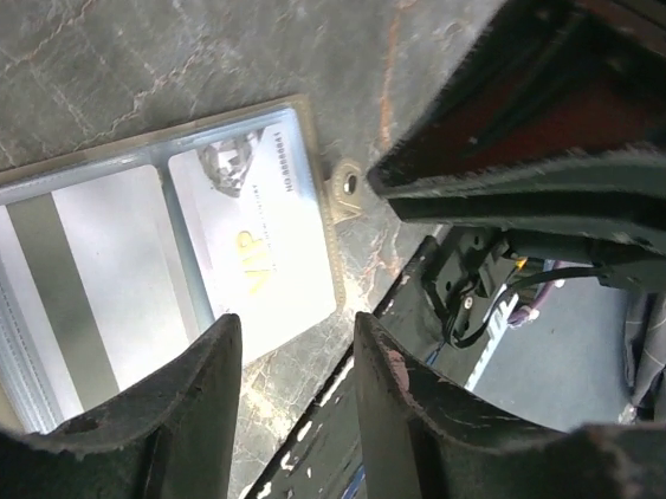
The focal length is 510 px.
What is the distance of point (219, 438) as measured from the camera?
4.01 inches

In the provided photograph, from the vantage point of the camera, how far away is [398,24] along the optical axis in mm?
269

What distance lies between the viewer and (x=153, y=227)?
170 mm

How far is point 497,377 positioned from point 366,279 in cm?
18.5

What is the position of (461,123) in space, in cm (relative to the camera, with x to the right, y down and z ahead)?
(4.1, -4.0, 16.6)

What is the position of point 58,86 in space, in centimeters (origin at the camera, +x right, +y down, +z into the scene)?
(-8.6, -5.1, 15.6)

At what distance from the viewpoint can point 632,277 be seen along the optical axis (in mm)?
289

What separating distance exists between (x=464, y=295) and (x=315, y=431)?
0.429ft

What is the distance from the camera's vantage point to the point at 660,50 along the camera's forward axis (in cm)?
12.3

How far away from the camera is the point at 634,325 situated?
2.055 ft

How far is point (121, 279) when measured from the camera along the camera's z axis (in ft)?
0.532

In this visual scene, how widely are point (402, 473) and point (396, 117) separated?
0.748 feet

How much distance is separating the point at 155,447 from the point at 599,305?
57.7cm

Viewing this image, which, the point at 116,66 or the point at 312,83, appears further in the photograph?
the point at 312,83

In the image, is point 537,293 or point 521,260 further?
point 537,293

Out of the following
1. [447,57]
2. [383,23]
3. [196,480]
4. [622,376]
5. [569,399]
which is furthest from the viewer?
[622,376]

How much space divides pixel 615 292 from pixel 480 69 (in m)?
0.509

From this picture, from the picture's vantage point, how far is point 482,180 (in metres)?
0.155

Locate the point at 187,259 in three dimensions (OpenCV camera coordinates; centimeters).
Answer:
(-5.3, 0.4, 18.3)

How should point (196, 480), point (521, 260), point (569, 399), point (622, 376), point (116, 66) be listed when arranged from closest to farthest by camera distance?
point (196, 480), point (116, 66), point (521, 260), point (569, 399), point (622, 376)

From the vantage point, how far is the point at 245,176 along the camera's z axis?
0.197 meters

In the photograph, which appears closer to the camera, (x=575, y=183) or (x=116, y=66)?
(x=575, y=183)

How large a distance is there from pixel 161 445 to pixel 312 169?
0.179 metres
